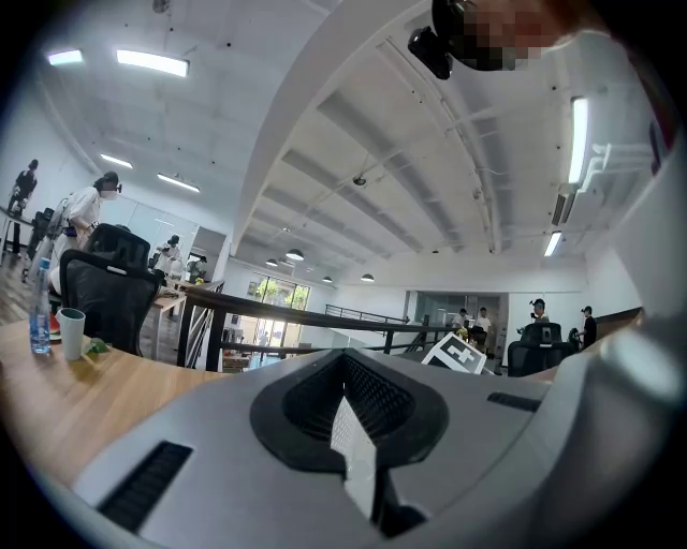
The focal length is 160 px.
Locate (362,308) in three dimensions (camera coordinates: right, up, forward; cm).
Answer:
(83.8, -156.3, 684.8)

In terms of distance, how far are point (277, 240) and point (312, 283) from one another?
7.969ft

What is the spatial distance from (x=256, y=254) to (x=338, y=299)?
14.024ft

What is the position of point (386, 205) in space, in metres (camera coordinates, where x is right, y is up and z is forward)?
(1.151, 1.743, 3.981)

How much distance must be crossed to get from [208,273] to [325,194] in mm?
4106

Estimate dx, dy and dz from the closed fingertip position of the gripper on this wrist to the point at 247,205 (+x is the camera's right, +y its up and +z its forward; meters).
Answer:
(-1.368, 1.009, 1.925)

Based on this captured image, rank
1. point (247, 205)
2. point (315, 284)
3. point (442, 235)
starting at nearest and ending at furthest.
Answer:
point (247, 205) < point (442, 235) < point (315, 284)

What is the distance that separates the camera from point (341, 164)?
9.602 feet

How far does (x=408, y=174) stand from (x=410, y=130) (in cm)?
93.9

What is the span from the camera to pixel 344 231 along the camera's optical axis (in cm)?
547.0

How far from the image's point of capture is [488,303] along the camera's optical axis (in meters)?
4.414

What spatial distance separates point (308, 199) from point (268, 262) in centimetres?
323.6

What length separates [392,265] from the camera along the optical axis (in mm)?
6478

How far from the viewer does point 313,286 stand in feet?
23.727

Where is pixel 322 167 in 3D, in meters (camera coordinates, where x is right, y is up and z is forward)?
(-0.430, 2.230, 3.108)

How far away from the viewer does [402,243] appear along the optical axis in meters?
5.809

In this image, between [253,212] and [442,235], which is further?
[253,212]

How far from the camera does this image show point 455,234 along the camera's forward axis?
13.823ft

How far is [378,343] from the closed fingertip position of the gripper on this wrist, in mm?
7132

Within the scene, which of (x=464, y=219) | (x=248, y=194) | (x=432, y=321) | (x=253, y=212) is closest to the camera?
(x=248, y=194)

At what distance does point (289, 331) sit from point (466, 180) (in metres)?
8.596

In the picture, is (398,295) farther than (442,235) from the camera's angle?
Yes

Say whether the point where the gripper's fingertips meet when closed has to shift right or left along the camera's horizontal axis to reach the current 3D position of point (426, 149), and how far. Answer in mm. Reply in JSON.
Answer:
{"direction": "right", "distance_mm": 1338}

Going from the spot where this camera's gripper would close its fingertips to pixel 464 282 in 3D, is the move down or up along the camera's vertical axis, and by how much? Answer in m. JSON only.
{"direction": "down", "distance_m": 0.287}

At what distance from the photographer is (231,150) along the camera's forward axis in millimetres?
2632

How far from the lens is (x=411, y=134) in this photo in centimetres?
189.9
